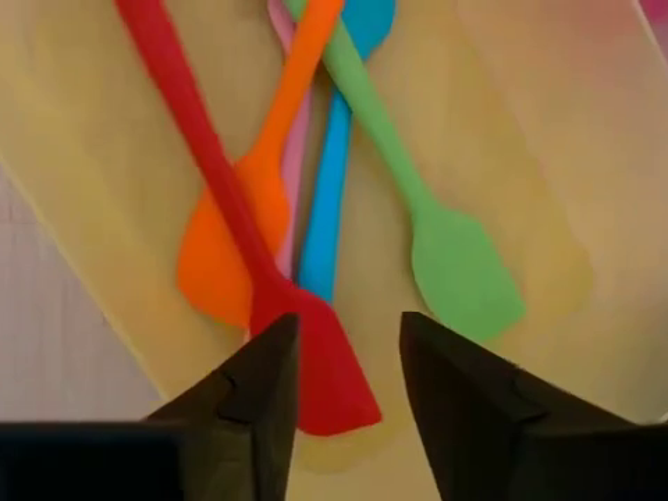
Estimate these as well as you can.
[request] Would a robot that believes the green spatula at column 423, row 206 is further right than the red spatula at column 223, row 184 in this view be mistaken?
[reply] No
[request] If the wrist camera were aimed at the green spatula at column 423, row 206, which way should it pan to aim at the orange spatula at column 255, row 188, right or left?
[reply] Left
